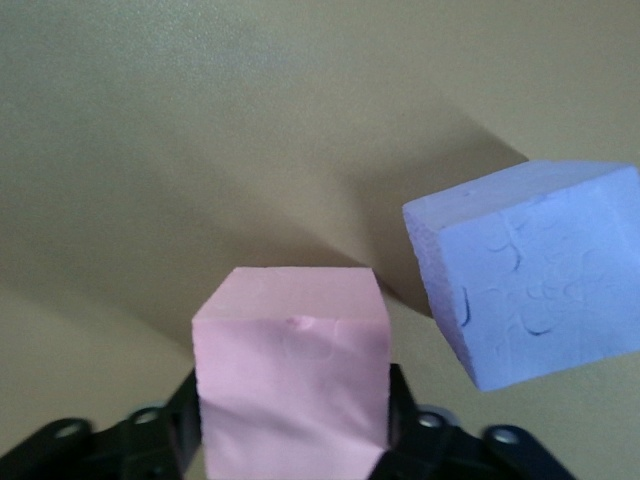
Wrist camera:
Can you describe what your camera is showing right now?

A black gripper is holding a pink block above or near a plain tan surface, with a bluish-purple block off to the right.

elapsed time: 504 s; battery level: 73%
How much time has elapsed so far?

504 seconds

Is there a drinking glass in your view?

No, there is no drinking glass in view.

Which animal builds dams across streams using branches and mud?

Beavers build dams from branches and mud.

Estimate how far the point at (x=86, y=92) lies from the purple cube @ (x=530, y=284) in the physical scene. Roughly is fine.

About 18 cm.

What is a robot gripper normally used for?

It is used for grasping and moving objects.

